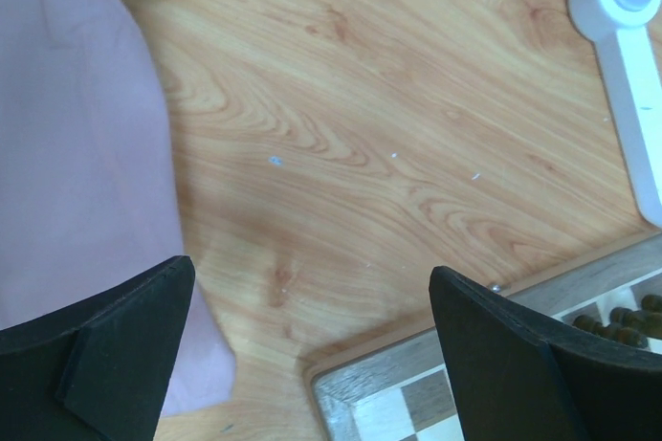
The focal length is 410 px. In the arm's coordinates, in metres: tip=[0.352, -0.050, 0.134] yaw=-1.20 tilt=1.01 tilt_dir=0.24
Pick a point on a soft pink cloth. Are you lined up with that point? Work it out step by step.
Soft pink cloth: at (37, 201)
Spot straight below the gripper: (273, 270)
Gap right in the picture ≈ -0.117 m
Gap up in the picture ≈ 0.030 m
Picture right, in the arm's axes = (cos(yaw), sin(yaw)) = (cos(-1.20), sin(-1.20)) = (0.362, -0.932)
Picture up, in the arm's axes = (-sin(yaw), cos(yaw)) = (0.932, 0.362)
Move = gap right × picture right + gap up × picture up = -0.117 × (0.362, -0.932) + 0.030 × (0.932, 0.362) = (-0.014, 0.120) m
Goal = tip + move = (0.352, -0.050) + (-0.014, 0.120) = (0.338, 0.070) m
Distance to move = √((-0.014)² + 0.120²) = 0.121 m
Lined up (within 0.02 m)? 0.121 ≥ 0.02, so no
